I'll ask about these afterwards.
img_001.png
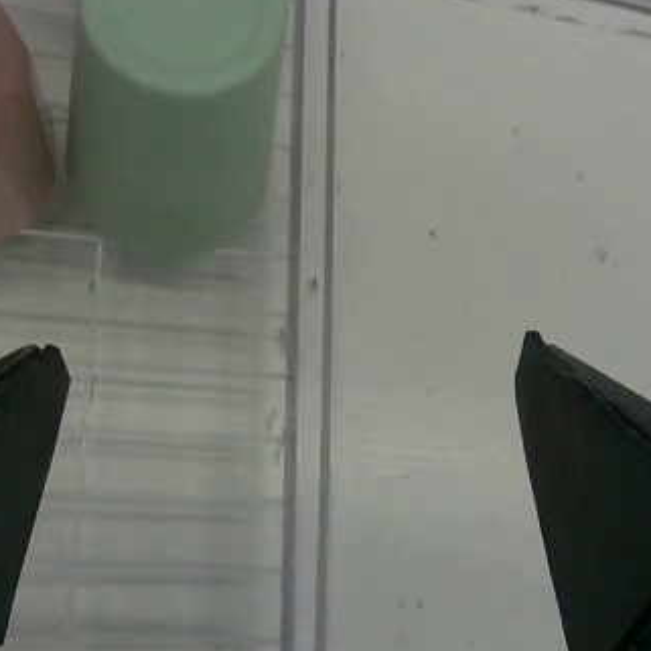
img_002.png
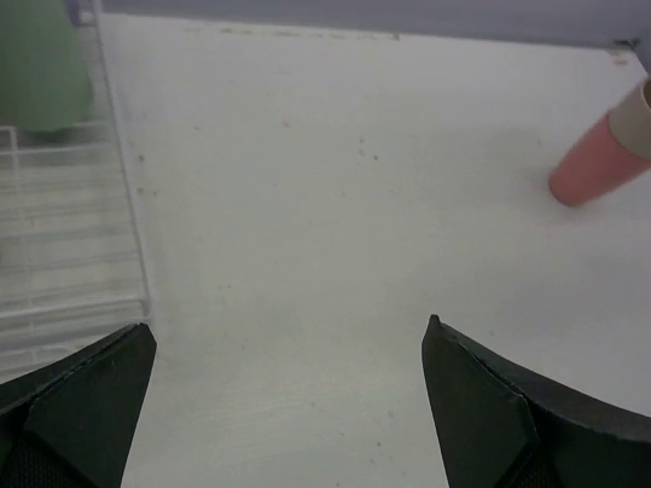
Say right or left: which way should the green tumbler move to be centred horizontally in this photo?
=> right
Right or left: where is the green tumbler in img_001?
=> left
